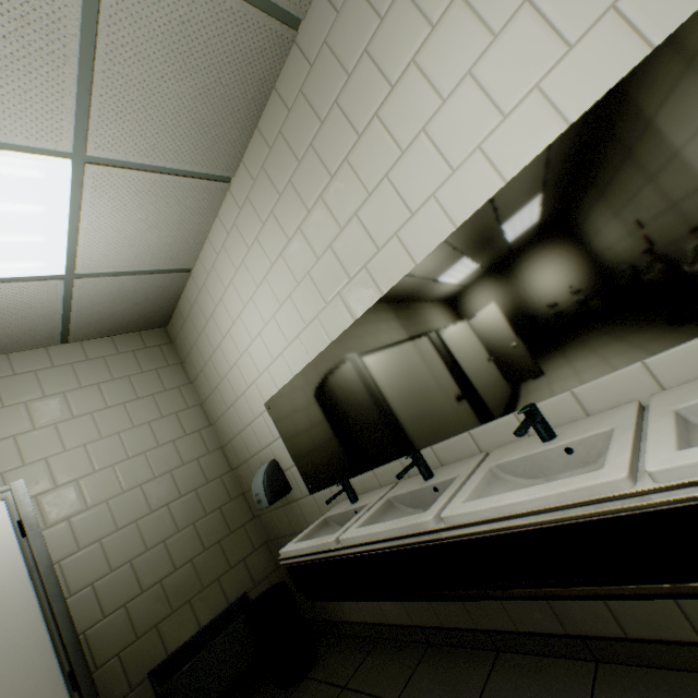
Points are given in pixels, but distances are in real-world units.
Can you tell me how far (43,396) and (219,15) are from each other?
301 centimetres

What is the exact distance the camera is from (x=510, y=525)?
1033 mm

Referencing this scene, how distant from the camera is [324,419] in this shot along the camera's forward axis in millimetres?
2400

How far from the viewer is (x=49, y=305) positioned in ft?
8.63

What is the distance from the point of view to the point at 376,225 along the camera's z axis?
178cm

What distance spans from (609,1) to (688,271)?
86 centimetres

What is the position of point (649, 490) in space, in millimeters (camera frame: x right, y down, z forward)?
(682, 321, 792)

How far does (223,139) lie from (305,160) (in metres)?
0.59

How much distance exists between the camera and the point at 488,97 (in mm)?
1336

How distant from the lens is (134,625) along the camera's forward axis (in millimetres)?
2537

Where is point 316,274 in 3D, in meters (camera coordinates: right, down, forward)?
(-0.20, -0.46, 2.14)

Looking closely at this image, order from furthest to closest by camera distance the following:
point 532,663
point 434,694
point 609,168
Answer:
point 434,694 > point 532,663 > point 609,168

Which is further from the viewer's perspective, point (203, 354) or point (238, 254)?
point (203, 354)

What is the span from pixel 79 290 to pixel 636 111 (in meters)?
3.34

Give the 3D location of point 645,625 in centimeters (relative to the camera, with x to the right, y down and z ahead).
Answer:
(117, 110, 138)

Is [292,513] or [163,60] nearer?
[163,60]

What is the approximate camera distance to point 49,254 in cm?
224

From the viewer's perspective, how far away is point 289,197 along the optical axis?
2.15m

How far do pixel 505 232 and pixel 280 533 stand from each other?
304cm

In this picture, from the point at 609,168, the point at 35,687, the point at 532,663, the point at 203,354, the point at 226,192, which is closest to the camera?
the point at 609,168

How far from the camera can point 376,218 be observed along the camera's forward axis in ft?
5.82

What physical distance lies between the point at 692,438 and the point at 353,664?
102 inches

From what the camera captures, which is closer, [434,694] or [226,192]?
[434,694]
